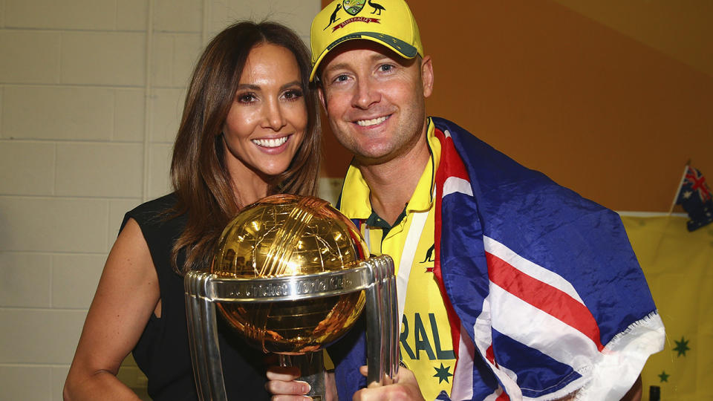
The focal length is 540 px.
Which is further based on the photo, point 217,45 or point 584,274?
point 217,45

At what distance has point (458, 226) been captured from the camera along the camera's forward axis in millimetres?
1364

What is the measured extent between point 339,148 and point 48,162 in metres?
1.40

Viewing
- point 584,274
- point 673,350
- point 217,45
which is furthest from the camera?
point 673,350

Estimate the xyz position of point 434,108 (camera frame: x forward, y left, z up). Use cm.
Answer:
(258, -37, 44)

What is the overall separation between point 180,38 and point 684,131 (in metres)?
2.46

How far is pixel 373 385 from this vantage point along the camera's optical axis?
104 centimetres

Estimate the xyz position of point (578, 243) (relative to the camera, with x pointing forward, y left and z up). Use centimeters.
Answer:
(128, -52, -10)

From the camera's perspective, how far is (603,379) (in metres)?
1.13

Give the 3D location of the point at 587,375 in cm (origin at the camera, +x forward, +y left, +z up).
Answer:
(115, -49, -37)

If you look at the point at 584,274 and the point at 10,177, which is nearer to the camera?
the point at 584,274

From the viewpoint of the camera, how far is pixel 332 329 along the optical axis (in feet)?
3.39

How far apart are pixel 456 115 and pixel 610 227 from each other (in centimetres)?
136

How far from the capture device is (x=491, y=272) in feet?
4.21

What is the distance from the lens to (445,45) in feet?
8.43

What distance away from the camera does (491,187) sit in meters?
1.37

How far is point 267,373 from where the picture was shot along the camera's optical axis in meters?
1.22

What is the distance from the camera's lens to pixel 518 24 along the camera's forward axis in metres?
2.58

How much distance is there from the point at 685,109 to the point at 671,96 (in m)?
0.09

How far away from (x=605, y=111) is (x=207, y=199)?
1991mm

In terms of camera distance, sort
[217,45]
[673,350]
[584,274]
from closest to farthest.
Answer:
[584,274] < [217,45] < [673,350]

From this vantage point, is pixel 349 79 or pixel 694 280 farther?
pixel 694 280

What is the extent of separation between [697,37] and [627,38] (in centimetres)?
33
